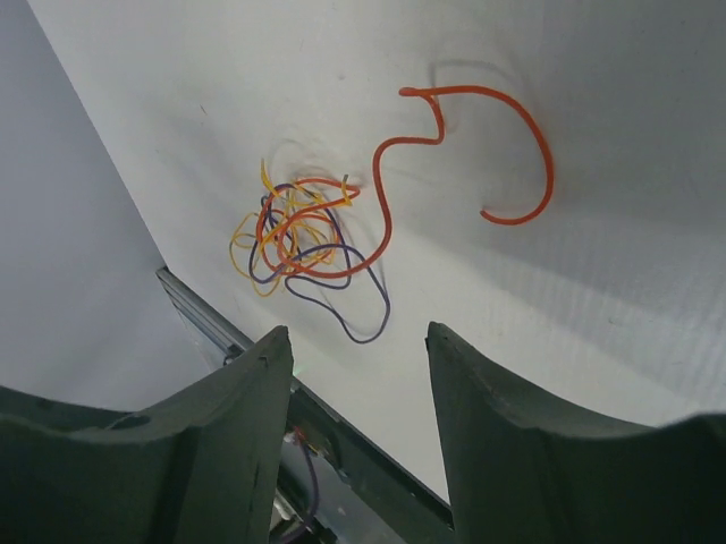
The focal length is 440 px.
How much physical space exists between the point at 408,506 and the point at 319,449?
5.99 inches

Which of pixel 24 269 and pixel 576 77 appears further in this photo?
pixel 24 269

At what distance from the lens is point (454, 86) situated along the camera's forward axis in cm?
13.5

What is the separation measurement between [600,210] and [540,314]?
0.165 feet

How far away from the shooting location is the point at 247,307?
1.413 ft

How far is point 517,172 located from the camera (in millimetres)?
137

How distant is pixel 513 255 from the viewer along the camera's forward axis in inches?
6.15

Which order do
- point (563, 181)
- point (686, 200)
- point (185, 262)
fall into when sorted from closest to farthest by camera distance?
point (686, 200) < point (563, 181) < point (185, 262)

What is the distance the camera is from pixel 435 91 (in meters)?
0.141

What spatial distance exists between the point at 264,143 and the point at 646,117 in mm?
181

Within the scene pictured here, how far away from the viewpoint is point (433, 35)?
131mm

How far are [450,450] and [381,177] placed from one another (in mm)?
112

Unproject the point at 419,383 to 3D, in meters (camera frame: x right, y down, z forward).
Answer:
(0.032, 0.062, 0.261)

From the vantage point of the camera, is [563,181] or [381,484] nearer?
[563,181]

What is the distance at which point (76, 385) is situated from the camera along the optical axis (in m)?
0.665

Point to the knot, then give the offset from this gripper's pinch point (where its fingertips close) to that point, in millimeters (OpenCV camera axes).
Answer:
(297, 232), offset (-38, -45, 114)

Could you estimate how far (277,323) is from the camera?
39.2 centimetres

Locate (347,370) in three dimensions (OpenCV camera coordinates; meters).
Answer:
(-0.012, 0.068, 0.330)
